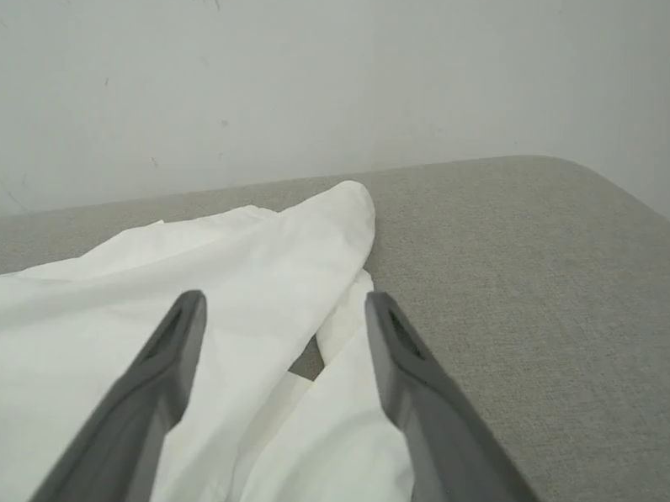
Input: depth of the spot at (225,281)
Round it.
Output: 29 centimetres
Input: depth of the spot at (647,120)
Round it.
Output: 66 centimetres
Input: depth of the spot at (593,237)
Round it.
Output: 37 centimetres
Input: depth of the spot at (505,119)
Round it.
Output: 64 centimetres
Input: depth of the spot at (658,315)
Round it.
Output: 29 centimetres
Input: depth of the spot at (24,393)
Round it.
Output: 23 centimetres
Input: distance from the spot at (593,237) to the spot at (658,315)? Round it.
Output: 10 centimetres
